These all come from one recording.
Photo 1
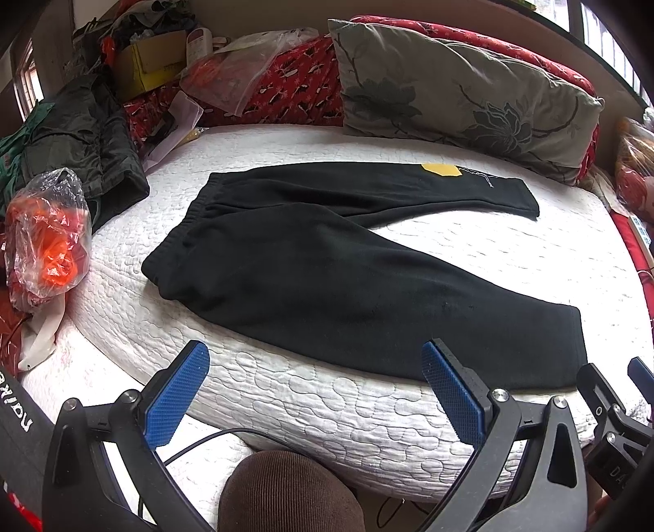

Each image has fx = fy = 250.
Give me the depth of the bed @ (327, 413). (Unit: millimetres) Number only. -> 202
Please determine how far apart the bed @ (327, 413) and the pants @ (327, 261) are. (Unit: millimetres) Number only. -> 152
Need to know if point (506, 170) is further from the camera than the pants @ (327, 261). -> yes
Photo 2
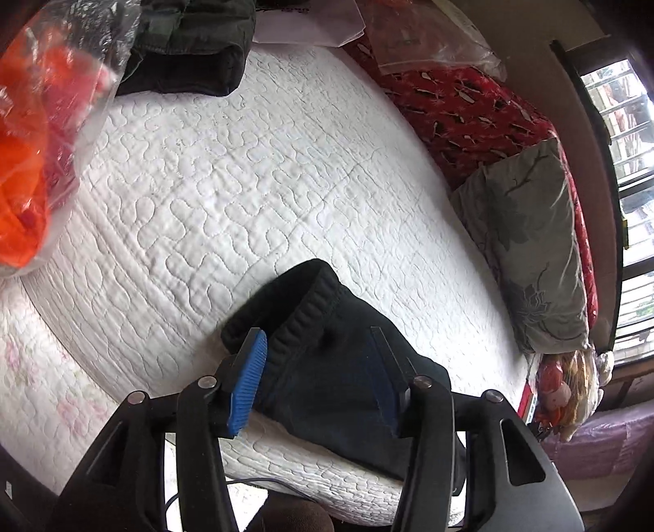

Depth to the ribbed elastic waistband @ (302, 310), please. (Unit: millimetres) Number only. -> 166
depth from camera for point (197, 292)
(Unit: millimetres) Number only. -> 171
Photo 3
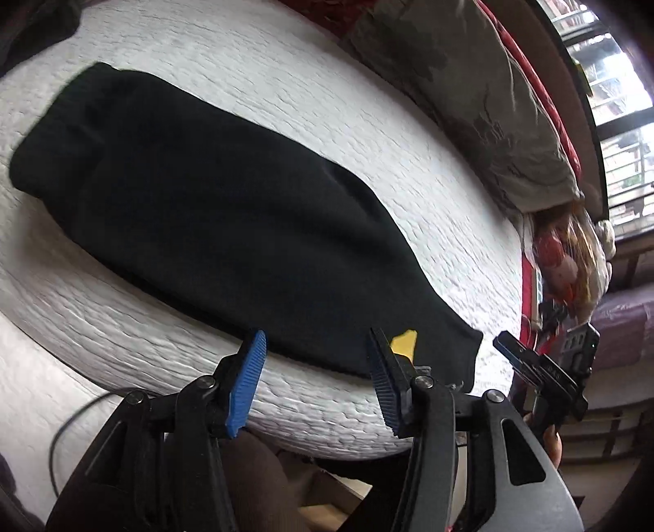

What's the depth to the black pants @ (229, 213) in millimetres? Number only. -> 157
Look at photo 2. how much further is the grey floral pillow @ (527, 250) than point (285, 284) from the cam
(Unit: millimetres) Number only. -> 209
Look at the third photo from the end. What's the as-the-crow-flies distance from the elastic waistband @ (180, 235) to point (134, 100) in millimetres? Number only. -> 740
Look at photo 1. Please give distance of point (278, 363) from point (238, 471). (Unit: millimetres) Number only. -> 125
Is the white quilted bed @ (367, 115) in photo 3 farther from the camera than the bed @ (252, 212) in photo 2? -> yes
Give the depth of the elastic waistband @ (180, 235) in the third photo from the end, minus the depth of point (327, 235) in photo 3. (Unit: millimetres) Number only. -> 105
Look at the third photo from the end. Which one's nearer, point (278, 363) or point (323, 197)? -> point (278, 363)
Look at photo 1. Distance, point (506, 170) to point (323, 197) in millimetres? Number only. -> 400
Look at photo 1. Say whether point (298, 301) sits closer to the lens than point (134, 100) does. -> yes
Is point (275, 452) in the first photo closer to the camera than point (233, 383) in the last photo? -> no
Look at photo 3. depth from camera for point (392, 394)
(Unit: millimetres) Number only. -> 74
